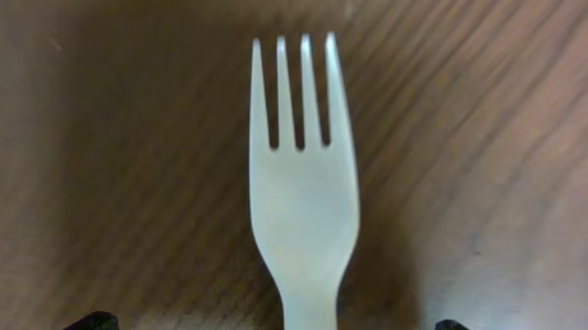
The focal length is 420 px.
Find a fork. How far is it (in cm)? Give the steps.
Pixel: (303, 179)
Edge pixels: (255, 234), (357, 230)
Span in the image = √((357 - 255)² + (234 - 230)²) = 102 px
Physical span ≈ 2.4 cm
Depth = focal length · physical span / span in the image = 420 · 2.4 / 102 = 9.9 cm
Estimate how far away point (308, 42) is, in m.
0.099
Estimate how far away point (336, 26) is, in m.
0.099
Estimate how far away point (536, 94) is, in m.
0.096
